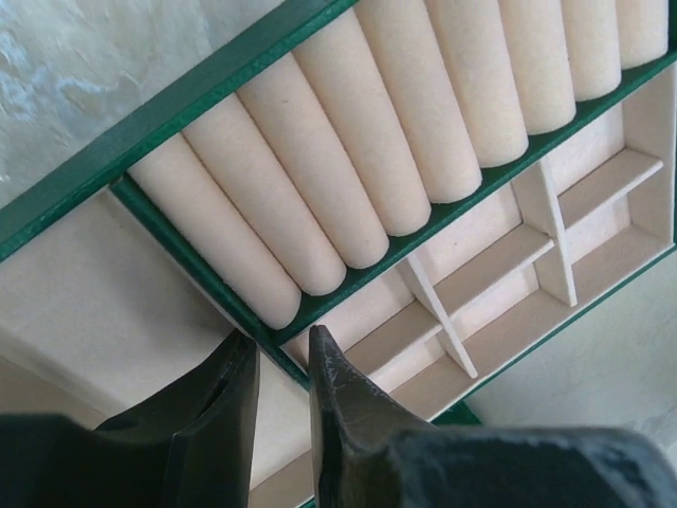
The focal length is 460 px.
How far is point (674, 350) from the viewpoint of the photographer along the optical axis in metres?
0.305

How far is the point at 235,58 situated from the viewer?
0.097 metres

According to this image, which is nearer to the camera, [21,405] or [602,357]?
[21,405]

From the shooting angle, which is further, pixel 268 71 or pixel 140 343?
pixel 140 343

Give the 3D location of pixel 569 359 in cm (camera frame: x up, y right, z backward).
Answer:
(-5.7, 12.5, -25.4)

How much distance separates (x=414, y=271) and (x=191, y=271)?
69mm

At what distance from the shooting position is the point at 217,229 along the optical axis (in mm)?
108

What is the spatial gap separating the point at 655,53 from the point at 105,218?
6.04 inches

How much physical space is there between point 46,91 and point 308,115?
58mm

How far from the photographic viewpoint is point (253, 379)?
0.380 ft

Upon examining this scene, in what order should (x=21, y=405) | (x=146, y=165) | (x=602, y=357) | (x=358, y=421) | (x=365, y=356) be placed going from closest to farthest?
1. (x=358, y=421)
2. (x=146, y=165)
3. (x=21, y=405)
4. (x=365, y=356)
5. (x=602, y=357)

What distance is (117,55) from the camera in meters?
0.097

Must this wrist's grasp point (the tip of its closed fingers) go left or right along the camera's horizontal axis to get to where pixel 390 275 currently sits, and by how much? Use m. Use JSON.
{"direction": "right", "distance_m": 0.036}

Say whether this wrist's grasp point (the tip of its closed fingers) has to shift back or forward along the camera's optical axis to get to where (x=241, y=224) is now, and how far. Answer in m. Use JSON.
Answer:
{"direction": "back", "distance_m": 0.034}

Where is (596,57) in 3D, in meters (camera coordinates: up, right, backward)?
(0.051, 0.066, -0.122)

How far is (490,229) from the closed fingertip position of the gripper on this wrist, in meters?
0.081

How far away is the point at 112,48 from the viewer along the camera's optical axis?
95 millimetres

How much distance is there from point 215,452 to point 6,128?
0.276ft

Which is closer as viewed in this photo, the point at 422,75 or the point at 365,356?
the point at 422,75

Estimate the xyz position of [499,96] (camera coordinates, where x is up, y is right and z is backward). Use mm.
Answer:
(39, 40, -116)

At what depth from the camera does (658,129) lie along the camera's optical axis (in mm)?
154

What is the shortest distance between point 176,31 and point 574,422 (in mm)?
321

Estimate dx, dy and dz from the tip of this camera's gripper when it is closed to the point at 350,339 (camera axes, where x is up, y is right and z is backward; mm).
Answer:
(-5, 22, -20)

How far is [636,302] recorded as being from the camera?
0.250 meters

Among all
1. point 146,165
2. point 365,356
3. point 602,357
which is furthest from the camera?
point 602,357

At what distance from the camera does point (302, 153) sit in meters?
0.108

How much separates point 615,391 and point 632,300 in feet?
0.284
